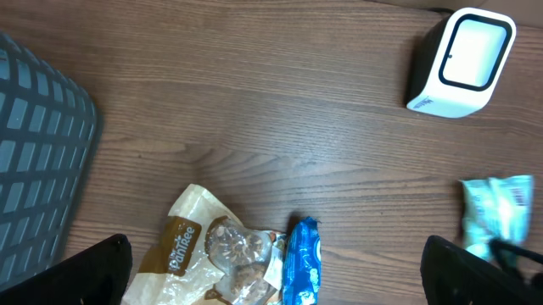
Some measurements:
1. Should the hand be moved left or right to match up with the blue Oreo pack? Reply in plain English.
The blue Oreo pack is positioned to the gripper's right.
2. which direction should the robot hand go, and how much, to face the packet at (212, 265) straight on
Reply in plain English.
For the TCP to aim directly at the packet at (212, 265), the required in-plane correction is 3.0 inches left and 8.3 inches down.
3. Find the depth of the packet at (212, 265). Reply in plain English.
From the look of it, the packet at (212, 265) is 13.7 inches from the camera.
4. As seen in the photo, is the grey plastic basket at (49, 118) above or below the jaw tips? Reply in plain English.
In the photo, the grey plastic basket at (49, 118) is above the jaw tips.
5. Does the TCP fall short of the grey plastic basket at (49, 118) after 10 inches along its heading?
No.
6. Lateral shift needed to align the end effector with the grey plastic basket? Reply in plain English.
Measured sideways from the fingers, the position of the grey plastic basket is 8.7 inches left.
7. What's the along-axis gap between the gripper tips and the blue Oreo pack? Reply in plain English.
For the fingertips to be even with the blue Oreo pack, the arm must advance 7.2 inches.
